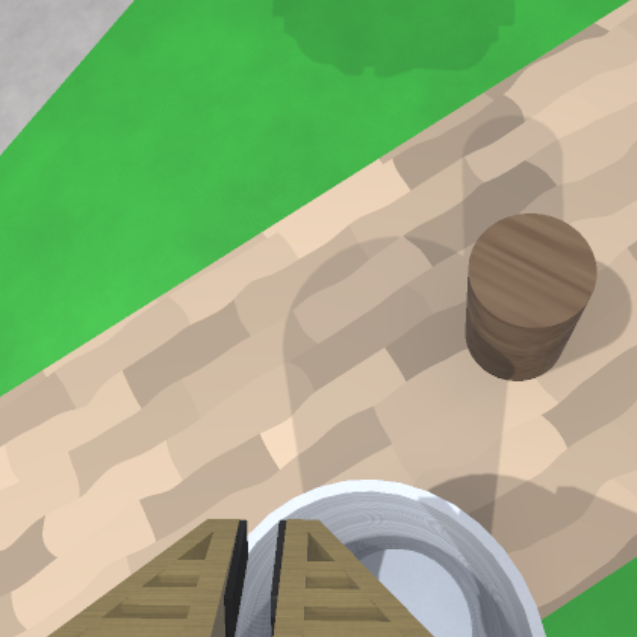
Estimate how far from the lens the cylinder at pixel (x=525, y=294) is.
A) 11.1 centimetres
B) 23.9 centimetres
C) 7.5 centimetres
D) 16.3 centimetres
B
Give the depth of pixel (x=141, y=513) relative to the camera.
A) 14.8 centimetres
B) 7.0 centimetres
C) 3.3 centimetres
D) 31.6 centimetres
D
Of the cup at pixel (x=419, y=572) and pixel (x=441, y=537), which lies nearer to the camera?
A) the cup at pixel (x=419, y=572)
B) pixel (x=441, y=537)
B
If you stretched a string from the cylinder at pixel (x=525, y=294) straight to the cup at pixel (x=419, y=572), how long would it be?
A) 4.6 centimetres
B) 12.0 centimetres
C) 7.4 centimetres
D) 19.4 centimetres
B
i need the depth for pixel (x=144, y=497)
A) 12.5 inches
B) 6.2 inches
A
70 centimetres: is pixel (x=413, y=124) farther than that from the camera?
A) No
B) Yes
A
